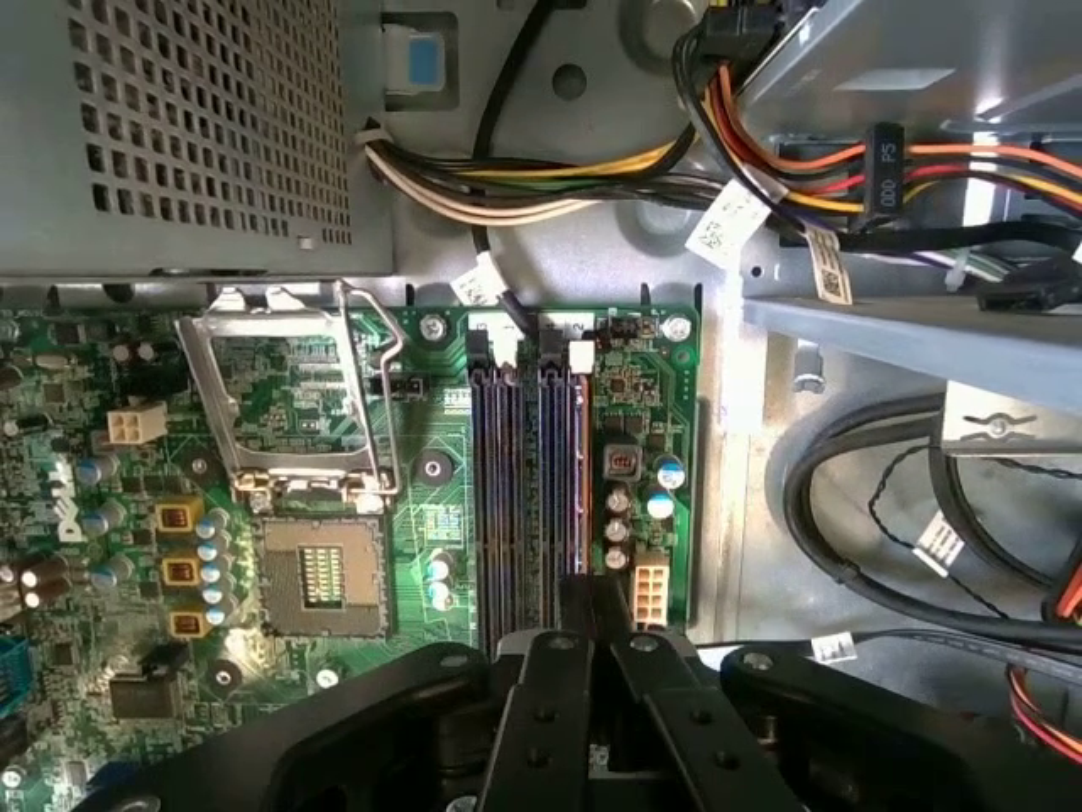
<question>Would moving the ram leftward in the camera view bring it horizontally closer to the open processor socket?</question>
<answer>yes</answer>
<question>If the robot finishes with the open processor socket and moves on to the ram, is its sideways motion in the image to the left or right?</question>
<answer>right</answer>
